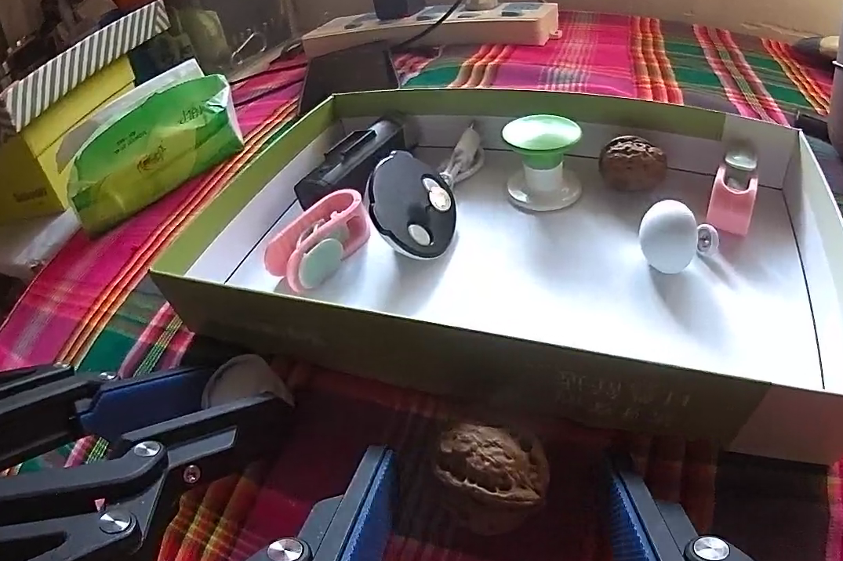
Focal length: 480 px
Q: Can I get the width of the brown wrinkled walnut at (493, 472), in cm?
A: Around 2.6 cm across.
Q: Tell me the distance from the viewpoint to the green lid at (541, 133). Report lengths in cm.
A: Roughly 18.4 cm from the viewpoint.
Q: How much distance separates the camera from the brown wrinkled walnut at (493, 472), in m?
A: Approximately 0.103 m.
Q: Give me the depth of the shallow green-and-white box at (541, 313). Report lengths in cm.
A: 16.2 cm, roughly.
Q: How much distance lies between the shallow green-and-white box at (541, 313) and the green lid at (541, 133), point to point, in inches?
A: Straight line: 3.1 in.
